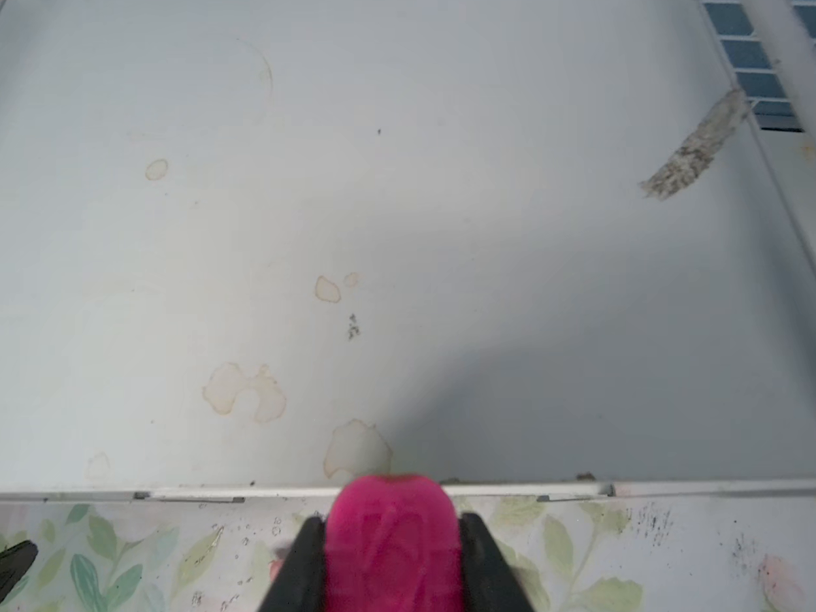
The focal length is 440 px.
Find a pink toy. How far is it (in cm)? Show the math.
Pixel: (394, 546)
Opposite edges: (326, 566), (460, 566)
Apparent size = 460 − 326 = 134 px
Physical size ≈ 2.3 cm
Distance from the camera = focal length × physical size / apparent size = 440 × 2.3 / 134 = 7.6 cm
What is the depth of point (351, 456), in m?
0.125
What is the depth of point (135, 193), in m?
0.160
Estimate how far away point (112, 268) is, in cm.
14.9
